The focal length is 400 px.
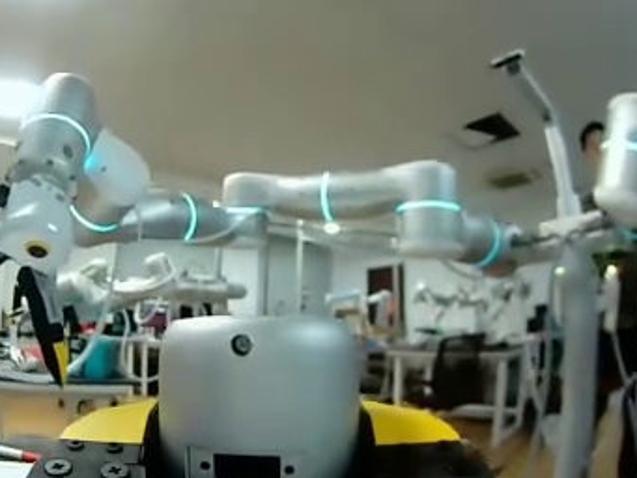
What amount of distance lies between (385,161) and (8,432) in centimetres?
414.5

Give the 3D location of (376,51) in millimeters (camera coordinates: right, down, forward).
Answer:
(395, -1182, 2299)

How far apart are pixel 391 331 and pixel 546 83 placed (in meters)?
3.679

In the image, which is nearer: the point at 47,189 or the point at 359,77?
the point at 47,189

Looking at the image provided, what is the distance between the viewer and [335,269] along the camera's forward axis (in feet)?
18.699

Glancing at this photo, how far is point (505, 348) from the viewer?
2819 mm

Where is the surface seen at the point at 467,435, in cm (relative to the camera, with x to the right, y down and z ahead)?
(123.8, 155.6, 273.4)

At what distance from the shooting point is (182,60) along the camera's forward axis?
2324mm

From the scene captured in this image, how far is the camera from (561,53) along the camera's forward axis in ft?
6.754

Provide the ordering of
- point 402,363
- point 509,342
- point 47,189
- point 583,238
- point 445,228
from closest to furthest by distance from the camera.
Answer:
point 47,189 → point 445,228 → point 583,238 → point 509,342 → point 402,363

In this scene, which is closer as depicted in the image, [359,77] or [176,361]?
[176,361]

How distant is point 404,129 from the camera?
333.8 cm

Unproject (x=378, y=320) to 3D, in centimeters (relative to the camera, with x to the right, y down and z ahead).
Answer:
(86.3, 114.8, 551.2)

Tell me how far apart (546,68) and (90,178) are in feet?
9.354

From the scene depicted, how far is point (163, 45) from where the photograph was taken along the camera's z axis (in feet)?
7.031

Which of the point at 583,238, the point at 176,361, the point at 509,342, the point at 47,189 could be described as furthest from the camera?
the point at 509,342

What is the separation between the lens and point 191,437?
0.240 ft

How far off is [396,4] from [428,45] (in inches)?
17.09

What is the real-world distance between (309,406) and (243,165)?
13.639 ft

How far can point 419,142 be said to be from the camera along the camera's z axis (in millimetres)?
3575

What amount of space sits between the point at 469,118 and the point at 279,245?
9.783ft

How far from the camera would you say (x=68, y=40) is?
1897 mm

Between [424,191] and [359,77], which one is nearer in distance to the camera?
[424,191]
